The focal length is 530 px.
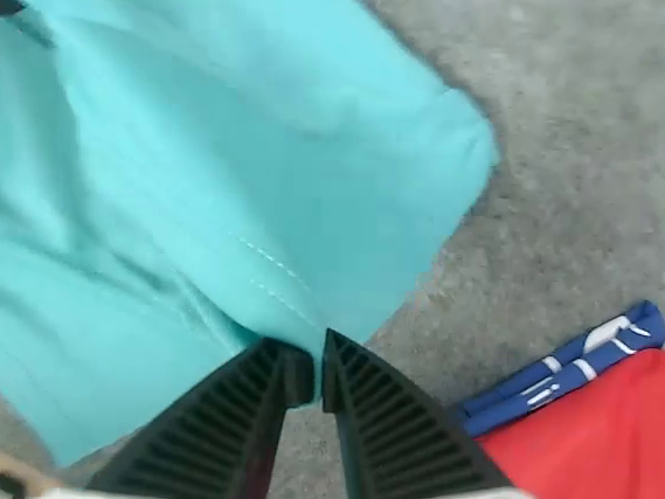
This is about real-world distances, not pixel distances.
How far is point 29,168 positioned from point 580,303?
0.28m

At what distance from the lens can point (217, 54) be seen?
225 millimetres

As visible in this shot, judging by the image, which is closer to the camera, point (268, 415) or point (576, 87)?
point (268, 415)

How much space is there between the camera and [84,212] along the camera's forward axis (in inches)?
8.99

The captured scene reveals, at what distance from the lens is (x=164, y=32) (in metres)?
0.22

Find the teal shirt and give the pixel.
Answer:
[201, 148]

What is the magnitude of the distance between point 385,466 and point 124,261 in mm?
180

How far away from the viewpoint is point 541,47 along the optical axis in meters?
0.25

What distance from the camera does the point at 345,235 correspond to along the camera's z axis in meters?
0.24

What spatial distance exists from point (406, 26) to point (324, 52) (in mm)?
43

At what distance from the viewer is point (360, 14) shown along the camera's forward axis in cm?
23.1

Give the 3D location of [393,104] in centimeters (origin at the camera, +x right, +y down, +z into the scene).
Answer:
(2.7, -6.5, 23.6)

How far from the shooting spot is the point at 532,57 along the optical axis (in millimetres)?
252

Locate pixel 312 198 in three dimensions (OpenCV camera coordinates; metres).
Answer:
(-0.009, -0.023, 0.238)

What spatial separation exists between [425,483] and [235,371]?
4.6 cm

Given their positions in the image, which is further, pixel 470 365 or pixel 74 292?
pixel 470 365

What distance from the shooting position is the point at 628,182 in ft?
0.90

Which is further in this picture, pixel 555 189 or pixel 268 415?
pixel 555 189
